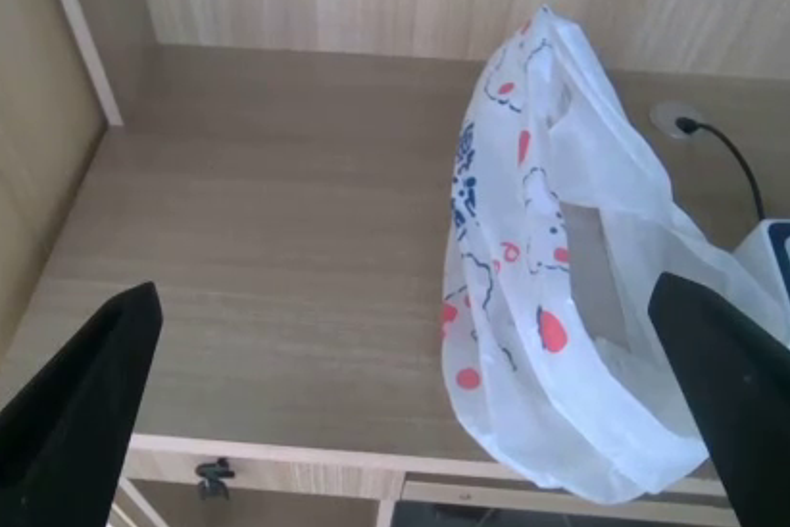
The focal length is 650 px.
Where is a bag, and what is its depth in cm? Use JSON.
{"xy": [567, 402], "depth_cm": 38.1}
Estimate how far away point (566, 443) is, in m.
0.39
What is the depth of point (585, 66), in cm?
49.4
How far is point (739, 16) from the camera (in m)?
0.61
